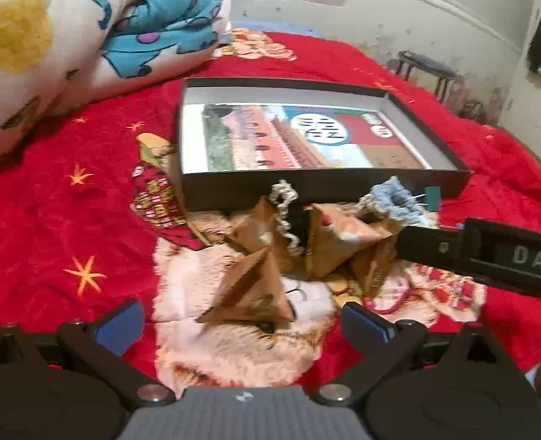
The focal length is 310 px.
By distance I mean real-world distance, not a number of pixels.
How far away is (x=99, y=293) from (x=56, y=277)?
32 mm

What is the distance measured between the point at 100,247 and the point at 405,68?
1.629m

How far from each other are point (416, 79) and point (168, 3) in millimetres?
1762

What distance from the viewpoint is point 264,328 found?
0.192m

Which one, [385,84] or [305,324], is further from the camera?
[385,84]

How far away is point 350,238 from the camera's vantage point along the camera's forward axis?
0.206 m

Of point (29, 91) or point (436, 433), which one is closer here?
point (436, 433)

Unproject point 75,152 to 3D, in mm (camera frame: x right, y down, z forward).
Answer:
(-209, -75, 284)

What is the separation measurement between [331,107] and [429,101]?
308 millimetres

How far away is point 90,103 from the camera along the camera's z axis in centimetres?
38.4

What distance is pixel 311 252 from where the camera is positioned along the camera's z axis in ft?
0.721

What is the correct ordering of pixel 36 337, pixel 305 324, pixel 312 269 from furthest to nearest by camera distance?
pixel 312 269 → pixel 305 324 → pixel 36 337

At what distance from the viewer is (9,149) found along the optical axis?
0.243 meters

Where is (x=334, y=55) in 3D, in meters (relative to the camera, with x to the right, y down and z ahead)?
(0.169, -0.416, 0.702)

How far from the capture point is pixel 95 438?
0.039 meters

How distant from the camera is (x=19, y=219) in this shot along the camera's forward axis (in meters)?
0.217

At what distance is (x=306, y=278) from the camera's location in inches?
8.89

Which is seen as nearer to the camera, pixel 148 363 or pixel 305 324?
pixel 148 363

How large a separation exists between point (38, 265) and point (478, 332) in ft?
0.778

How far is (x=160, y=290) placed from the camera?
0.205 meters

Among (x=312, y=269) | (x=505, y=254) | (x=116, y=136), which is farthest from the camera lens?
(x=116, y=136)

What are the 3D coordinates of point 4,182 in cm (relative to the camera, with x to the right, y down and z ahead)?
(-27.1, -4.1, 23.3)

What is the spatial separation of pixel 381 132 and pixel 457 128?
20.9cm
